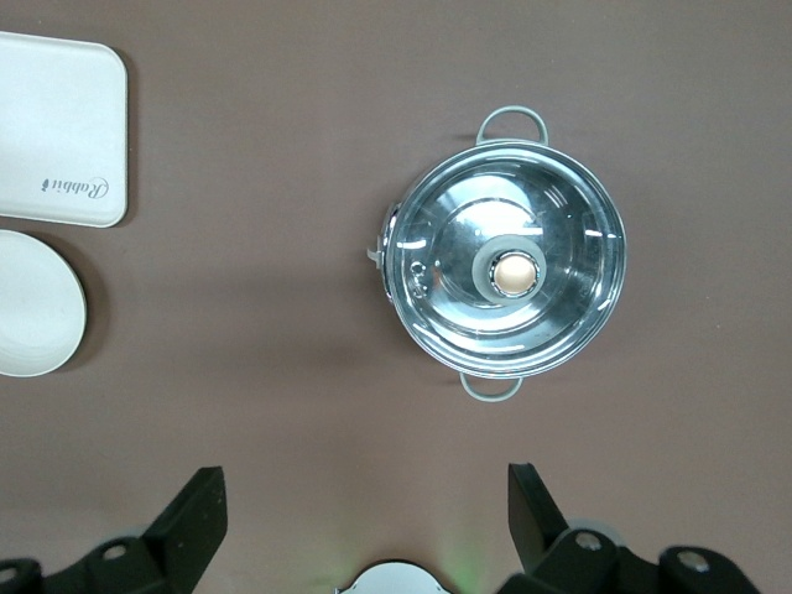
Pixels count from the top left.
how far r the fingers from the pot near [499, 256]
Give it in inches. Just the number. 12.4
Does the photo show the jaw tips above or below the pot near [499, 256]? below
